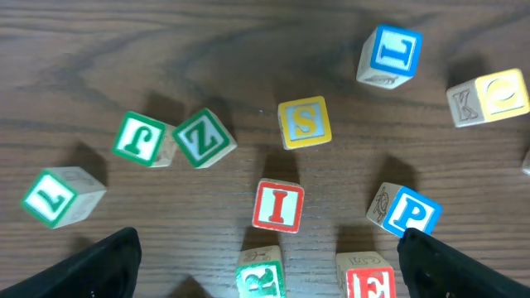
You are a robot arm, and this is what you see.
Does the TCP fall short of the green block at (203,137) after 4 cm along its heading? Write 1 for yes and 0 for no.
1
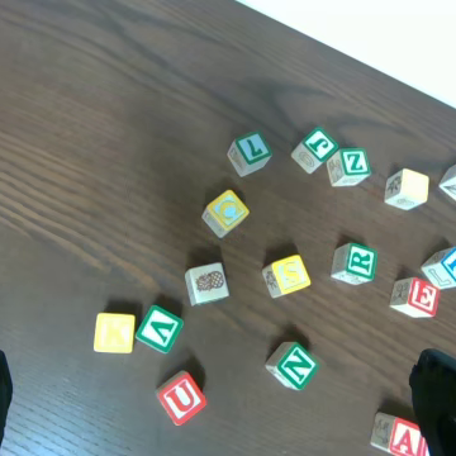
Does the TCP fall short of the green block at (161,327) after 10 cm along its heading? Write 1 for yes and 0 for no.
1
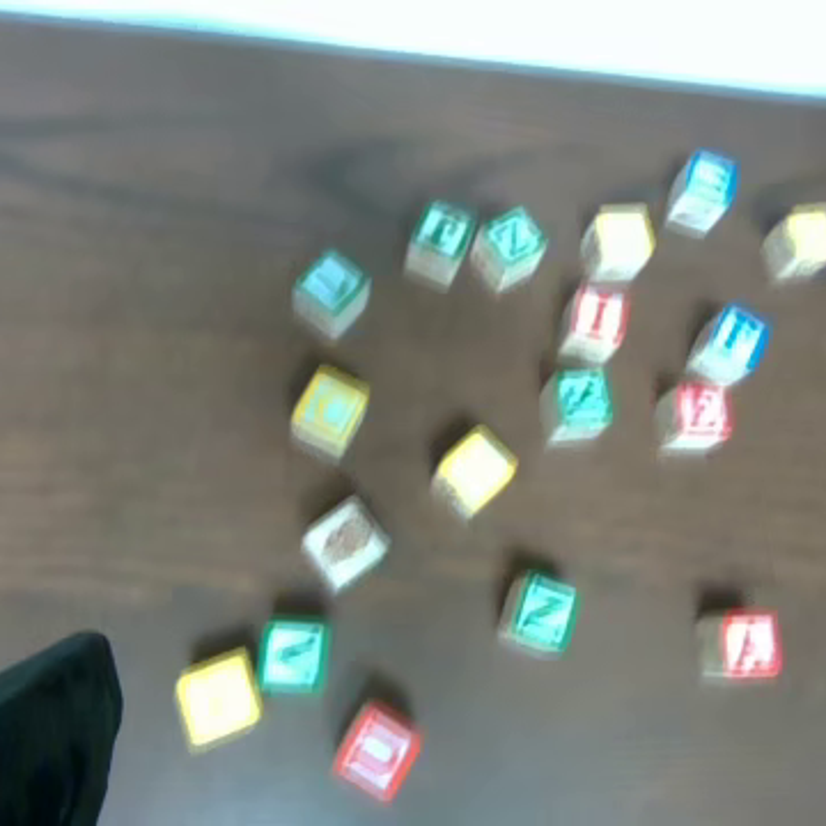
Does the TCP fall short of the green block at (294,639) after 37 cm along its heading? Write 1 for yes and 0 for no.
0
